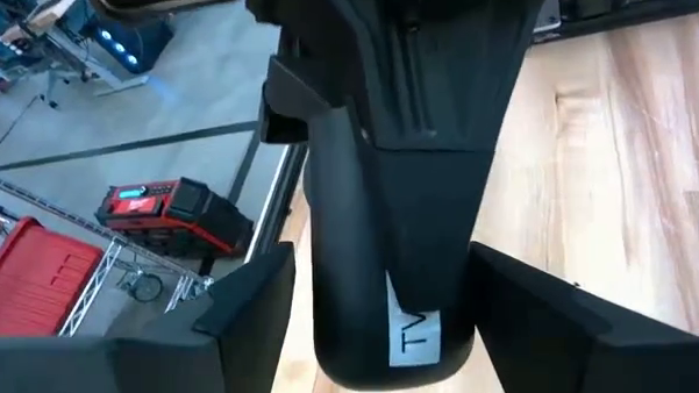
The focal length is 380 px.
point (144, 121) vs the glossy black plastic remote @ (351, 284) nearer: The glossy black plastic remote @ (351, 284)
